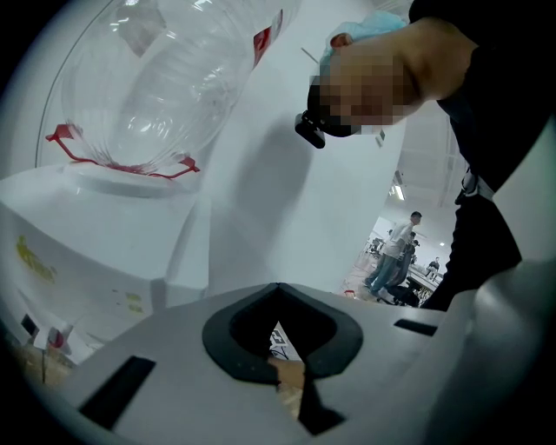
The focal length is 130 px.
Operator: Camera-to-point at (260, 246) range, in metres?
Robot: 0.445 m
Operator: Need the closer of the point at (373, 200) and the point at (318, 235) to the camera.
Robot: The point at (318, 235)
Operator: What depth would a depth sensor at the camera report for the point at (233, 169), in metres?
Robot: 0.319 m
